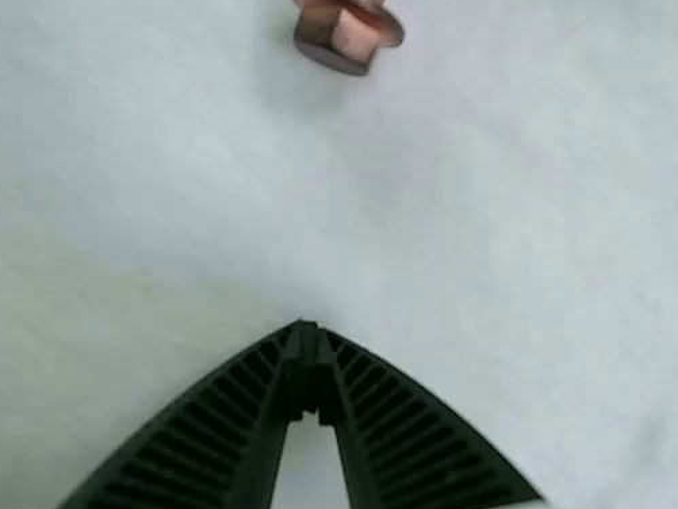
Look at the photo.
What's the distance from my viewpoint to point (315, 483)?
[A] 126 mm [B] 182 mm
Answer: [A] 126 mm
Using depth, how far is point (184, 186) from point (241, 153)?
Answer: 13 mm
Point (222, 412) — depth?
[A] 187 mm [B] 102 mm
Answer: [B] 102 mm
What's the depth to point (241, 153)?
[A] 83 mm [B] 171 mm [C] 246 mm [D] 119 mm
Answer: [D] 119 mm
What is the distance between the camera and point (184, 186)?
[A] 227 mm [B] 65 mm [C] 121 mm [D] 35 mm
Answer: [C] 121 mm
